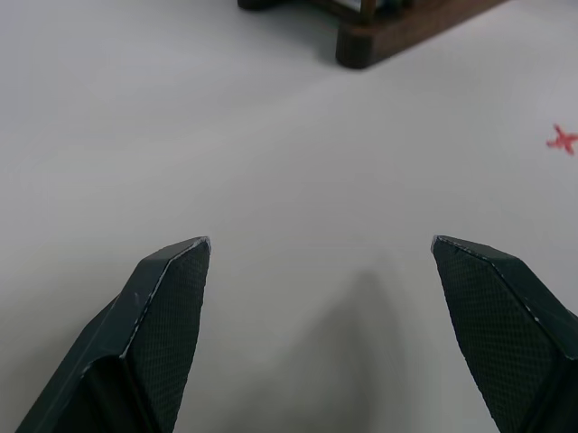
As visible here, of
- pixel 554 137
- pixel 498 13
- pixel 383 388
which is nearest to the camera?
pixel 383 388

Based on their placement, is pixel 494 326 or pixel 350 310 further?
pixel 350 310

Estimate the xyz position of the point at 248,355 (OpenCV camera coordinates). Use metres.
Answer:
(-0.011, 0.038, 0.098)

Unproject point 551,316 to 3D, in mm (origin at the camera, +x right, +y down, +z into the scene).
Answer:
(46, 17, 62)

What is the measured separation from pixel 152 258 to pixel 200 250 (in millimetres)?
16

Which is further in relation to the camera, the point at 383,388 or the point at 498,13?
the point at 498,13

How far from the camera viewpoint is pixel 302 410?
92 mm

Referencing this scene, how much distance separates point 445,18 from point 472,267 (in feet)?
0.675

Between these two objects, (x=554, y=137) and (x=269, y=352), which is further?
(x=554, y=137)

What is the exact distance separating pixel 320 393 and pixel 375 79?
0.160 meters

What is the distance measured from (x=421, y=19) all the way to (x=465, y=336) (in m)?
0.192

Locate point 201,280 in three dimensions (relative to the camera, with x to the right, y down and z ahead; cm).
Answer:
(-2.3, 1.6, 9.3)

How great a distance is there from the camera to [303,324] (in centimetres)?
10.6

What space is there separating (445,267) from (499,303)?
0.025 metres

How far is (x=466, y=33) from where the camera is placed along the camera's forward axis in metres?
0.230

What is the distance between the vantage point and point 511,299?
0.067 metres

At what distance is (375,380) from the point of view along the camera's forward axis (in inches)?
3.82

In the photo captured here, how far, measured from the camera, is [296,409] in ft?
0.302

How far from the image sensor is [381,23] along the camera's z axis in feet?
0.630

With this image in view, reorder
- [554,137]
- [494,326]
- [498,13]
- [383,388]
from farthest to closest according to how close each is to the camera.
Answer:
[498,13], [554,137], [383,388], [494,326]

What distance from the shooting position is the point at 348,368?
9.9cm

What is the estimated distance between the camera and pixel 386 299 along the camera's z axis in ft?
0.367

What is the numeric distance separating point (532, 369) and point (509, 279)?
0.017 m
